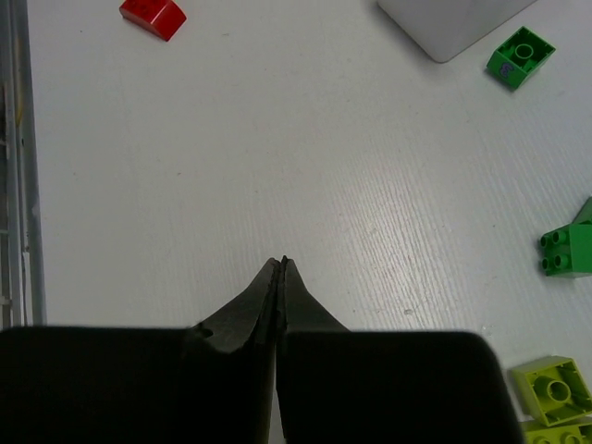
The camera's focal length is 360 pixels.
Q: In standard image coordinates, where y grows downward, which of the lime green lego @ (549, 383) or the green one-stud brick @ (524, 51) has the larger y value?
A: The lime green lego
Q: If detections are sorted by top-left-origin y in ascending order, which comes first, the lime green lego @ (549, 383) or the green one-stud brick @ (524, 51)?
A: The green one-stud brick
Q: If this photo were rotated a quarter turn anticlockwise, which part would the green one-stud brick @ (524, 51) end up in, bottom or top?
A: Top
